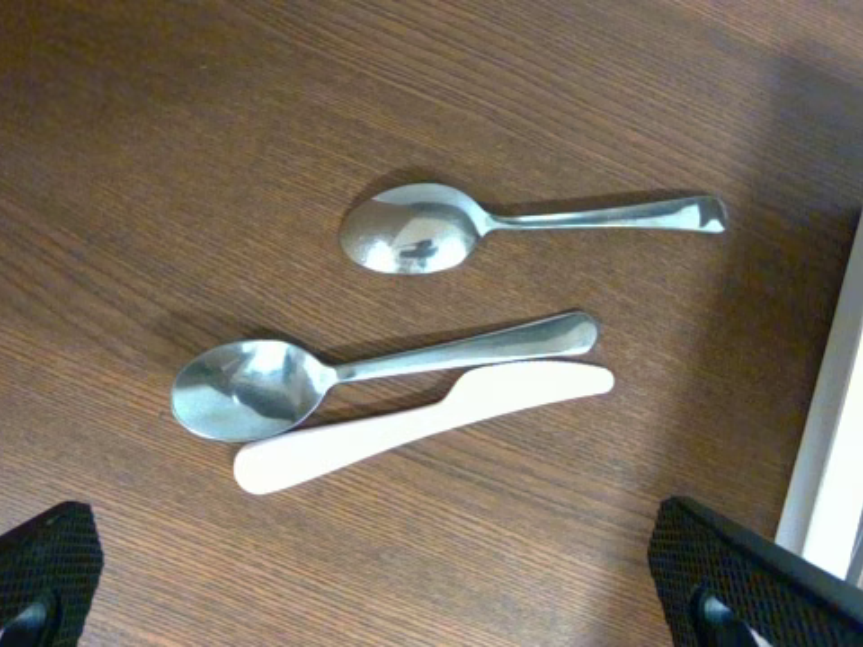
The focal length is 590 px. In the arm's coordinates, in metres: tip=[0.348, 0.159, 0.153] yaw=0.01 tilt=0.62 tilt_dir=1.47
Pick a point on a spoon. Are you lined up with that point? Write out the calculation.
Spoon: at (256, 383)
Where the gripper would land if lowered vertically: (347, 462)
Offset right in the image ≈ -0.039 m
Offset up in the image ≈ 0.033 m
Image right, in the arm's axes = (cos(yaw), sin(yaw)) = (cos(0.01), sin(0.01)) = (1.000, 0.010)
Image up, in the arm's axes = (-sin(yaw), cos(yaw)) = (-0.010, 1.000)
Move = offset right × image right + offset up × image up = -0.039 × (1.000, 0.010) + 0.033 × (-0.010, 1.000) = (-0.039, 0.033) m
Target = tip + move = (0.348, 0.159) + (-0.039, 0.033) = (0.309, 0.192) m
Distance to move = √((-0.039)² + 0.033²) = 0.051 m
Lined up (within 0.02 m)? 0.051 ≥ 0.02, so no
